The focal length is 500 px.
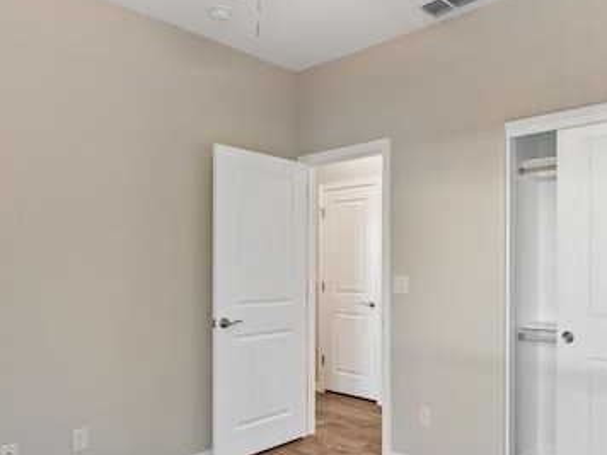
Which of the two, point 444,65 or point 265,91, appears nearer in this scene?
point 444,65

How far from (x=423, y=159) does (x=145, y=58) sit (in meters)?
1.79

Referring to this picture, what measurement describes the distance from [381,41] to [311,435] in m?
2.93

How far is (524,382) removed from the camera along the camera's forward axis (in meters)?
2.95

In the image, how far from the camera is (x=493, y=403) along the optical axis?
2631 millimetres

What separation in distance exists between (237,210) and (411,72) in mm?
1465

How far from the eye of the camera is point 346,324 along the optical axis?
199 inches

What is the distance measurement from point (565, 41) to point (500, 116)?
0.49 meters

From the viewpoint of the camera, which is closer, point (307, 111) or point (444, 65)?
point (444, 65)

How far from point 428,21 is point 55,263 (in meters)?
2.56

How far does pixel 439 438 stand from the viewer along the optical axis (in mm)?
2884

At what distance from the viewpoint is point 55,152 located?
118 inches

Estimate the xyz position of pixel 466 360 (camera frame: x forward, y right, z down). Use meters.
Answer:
(2.79, 0.98, 0.80)

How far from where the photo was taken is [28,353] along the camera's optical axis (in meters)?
2.82

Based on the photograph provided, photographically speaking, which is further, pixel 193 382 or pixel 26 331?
pixel 193 382

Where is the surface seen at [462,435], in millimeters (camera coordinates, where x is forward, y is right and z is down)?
(2761, 957, 1250)

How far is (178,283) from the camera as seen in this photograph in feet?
11.0

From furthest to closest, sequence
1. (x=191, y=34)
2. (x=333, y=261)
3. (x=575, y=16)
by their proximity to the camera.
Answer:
(x=333, y=261), (x=191, y=34), (x=575, y=16)

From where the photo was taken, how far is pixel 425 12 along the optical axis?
3025mm

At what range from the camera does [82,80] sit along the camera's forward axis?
123 inches

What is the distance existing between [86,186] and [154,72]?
84cm

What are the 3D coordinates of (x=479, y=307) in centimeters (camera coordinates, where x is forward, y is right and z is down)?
(275, 104, 47)

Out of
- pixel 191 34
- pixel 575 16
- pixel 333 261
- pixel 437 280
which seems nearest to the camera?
pixel 575 16
